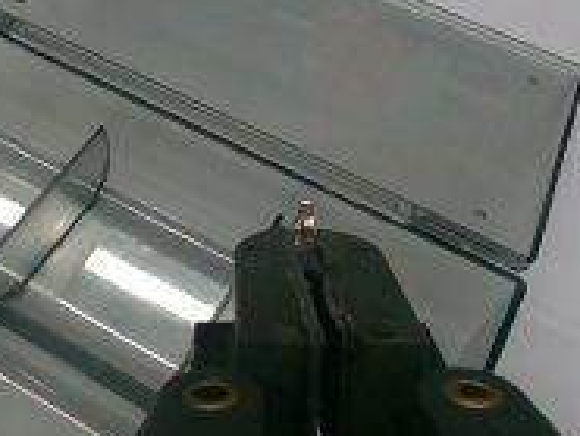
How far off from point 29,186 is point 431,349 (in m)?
0.168

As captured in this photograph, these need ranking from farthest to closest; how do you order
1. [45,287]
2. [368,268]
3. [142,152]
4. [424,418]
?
1. [142,152]
2. [45,287]
3. [368,268]
4. [424,418]

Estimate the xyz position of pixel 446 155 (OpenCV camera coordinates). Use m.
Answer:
(0.052, -0.021, 0.234)

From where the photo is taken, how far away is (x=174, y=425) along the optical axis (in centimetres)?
6.6

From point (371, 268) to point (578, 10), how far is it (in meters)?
0.231

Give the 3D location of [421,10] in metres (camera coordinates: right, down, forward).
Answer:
(0.051, -0.080, 0.273)

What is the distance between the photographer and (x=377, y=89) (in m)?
0.248

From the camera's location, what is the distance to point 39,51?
18.7 cm

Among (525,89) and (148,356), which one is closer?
(148,356)

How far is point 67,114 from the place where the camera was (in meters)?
0.209

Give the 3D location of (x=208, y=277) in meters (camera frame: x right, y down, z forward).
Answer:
(-0.024, 0.018, 0.200)

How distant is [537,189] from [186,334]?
124 mm

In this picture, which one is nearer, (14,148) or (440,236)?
(440,236)

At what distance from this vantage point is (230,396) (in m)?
0.071

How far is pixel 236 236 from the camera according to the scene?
0.208 metres

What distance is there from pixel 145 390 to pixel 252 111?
0.104 m

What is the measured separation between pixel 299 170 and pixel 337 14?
0.117 m

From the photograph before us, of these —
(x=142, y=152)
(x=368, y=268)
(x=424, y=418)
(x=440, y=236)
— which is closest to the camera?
(x=424, y=418)

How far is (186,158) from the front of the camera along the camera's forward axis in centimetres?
21.9

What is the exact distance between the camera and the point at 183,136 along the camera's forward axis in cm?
21.3

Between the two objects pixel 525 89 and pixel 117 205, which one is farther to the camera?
pixel 525 89

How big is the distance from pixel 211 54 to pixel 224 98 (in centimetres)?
2.2

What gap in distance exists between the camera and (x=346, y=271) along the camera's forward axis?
94 mm
